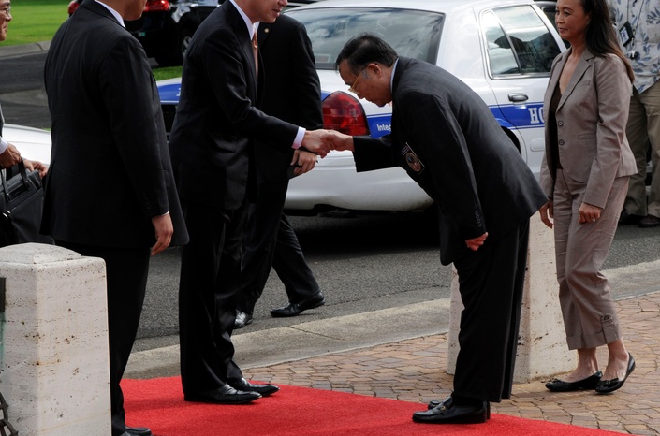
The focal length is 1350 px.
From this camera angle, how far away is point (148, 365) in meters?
6.73

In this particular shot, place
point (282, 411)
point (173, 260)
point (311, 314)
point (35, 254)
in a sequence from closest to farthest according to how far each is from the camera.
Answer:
1. point (35, 254)
2. point (282, 411)
3. point (311, 314)
4. point (173, 260)

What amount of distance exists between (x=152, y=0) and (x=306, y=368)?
52.0ft

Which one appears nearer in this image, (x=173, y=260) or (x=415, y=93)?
(x=415, y=93)

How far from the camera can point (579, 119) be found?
19.7ft

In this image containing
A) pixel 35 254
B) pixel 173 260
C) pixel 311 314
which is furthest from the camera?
pixel 173 260

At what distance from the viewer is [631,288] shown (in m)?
8.45

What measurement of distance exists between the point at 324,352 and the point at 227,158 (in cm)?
151

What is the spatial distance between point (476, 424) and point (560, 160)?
132cm

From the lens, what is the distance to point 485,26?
9.15 m

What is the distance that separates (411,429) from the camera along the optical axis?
5.46 meters

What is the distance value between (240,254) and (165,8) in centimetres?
1621

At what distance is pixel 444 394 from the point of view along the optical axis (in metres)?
6.08

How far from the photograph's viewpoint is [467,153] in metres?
5.35

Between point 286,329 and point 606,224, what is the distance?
2103 millimetres

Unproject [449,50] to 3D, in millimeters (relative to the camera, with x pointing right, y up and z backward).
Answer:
(788, 1099, -8838)

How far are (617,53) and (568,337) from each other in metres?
1.30

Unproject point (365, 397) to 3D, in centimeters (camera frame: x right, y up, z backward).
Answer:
(16, -79, -600)

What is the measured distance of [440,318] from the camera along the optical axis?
763cm

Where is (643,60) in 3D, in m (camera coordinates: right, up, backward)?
(2.34, 1.17, -9.97)

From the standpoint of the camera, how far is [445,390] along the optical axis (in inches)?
242

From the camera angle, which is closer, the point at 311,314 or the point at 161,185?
the point at 161,185

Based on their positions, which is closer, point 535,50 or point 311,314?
point 311,314
